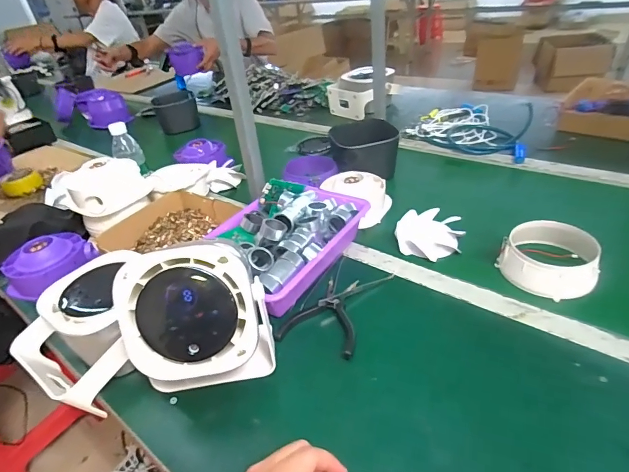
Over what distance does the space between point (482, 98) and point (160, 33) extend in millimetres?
1450

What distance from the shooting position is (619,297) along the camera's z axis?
3.123 feet

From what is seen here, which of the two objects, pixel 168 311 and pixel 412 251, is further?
pixel 412 251

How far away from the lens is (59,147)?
138.3 cm

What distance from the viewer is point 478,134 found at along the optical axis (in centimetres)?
99.9

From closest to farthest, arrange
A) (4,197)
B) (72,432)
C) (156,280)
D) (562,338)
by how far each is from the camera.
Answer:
1. (156,280)
2. (562,338)
3. (4,197)
4. (72,432)

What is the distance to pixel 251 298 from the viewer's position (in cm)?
41.9

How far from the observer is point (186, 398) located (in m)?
0.484

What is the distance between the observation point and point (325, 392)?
481mm

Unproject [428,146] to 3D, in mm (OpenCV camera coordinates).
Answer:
(288, -227, 1002)

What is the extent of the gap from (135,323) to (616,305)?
107.5cm

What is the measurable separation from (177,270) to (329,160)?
54.8cm

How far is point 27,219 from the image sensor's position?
30.33 inches

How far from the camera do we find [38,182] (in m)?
1.052

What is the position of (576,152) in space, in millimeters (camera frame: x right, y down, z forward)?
(632, -201, 967)

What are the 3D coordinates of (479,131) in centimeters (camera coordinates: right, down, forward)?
(41.8, -26.4, 100.7)

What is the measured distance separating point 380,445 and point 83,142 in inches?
69.88

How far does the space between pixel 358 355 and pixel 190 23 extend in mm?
1897

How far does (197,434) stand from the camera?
18.47 inches

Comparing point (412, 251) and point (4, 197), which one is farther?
point (4, 197)

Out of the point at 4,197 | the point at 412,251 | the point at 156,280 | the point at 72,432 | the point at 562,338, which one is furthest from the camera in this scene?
the point at 72,432

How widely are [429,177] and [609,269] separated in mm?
471

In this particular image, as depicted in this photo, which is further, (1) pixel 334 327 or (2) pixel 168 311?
(1) pixel 334 327
